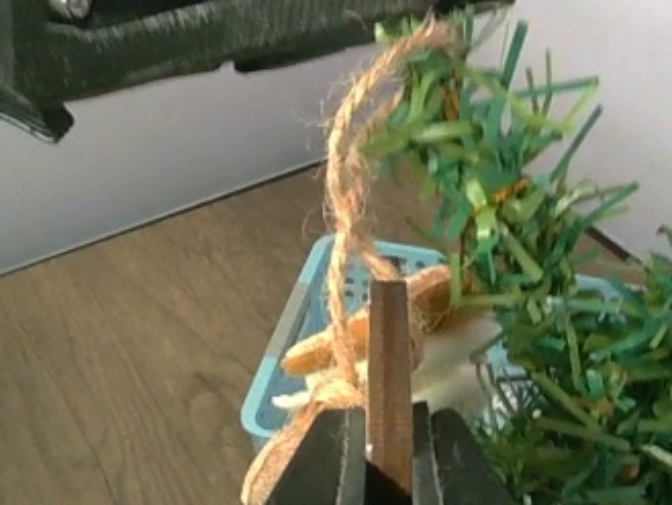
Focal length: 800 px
- Would you say point 474,452 is behind point 50,101, depth-wise, from the camera's view? (Y/N)
- N
- the depth at point 286,148? Roughly is fine.
- 98 cm
- Need depth of point 76,33 from the camera. Roughly is fine.
- 14 cm
- What's the range from the camera to point 72,260? Roughly is fine.
- 79 cm
- Of the two, point 525,238 and point 52,326, which one is farther back?
- point 52,326
- dist point 52,326 to point 50,101? Roughly is fine.
- 62 cm
- Not the pixel distance, the real one: how far is point 72,260 from point 286,148? Roughly is fine.
- 30 cm
